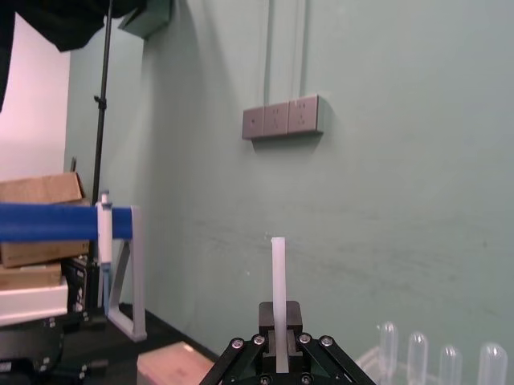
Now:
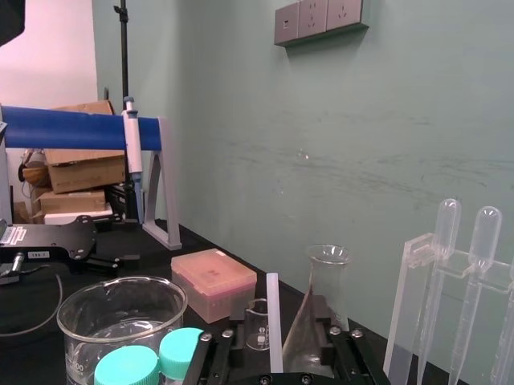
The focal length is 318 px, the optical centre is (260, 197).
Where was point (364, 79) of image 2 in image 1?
[321, 176]
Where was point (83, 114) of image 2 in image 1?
[57, 206]
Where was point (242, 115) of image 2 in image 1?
[210, 197]
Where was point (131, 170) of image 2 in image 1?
[100, 259]
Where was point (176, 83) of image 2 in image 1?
[147, 161]
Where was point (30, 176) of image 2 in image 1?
out of view
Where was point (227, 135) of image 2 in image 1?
[195, 215]
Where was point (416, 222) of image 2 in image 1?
[373, 308]
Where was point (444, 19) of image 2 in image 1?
[383, 134]
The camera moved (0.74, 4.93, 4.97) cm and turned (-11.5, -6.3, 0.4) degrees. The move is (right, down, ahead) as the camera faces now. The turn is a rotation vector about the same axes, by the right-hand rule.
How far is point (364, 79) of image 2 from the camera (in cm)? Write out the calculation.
Match in image 1: (321, 176)
Lens distortion: small
Without the rotation = (321, 176) rotated by (11.5, 6.3, -0.4) degrees = (361, 108)
Parallax in y = 108 − 79 = 29 px
Pixels from centre = 108 − 197 = -89 px
Depth = (focal length × move down − pixels from centre × move ahead) ÷ parallax = (318 × 4.93 − (-89) × 4.97) ÷ 29 = (1567.74 − (-442.33)) ÷ 29 = 2010.07 ÷ 29 = 69.3 cm
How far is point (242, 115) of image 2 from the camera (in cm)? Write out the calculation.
Match in image 1: (210, 197)
Lens distortion: small
Without the rotation = (210, 197) rotated by (11.5, 6.3, -0.4) degrees = (245, 133)
Parallax in y = 133 − 115 = 18 px
Pixels from centre = 133 − 197 = -64 px
Depth = (focal length × move down − pixels from centre × move ahead) ÷ parallax = (318 × 4.93 − (-64) × 4.97) ÷ 18 = (1567.74 − (-318.08)) ÷ 18 = 1885.82 ÷ 18 = 104.8 cm
